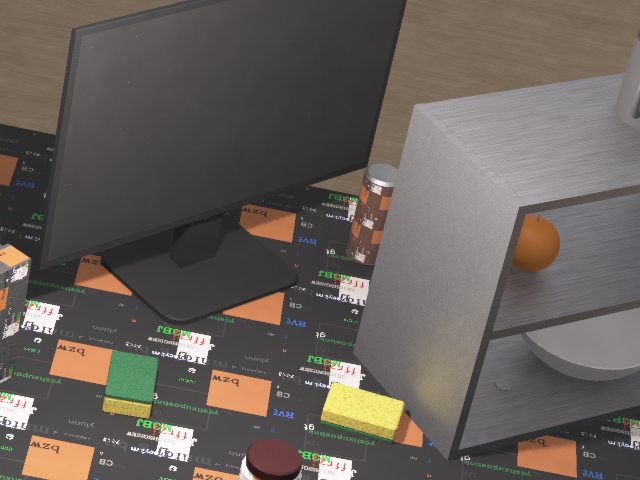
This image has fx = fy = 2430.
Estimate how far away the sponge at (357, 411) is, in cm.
291.0
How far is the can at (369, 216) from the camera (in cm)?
331.1
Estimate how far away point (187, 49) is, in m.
2.889
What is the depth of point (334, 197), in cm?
335.7
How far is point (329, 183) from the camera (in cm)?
464.8
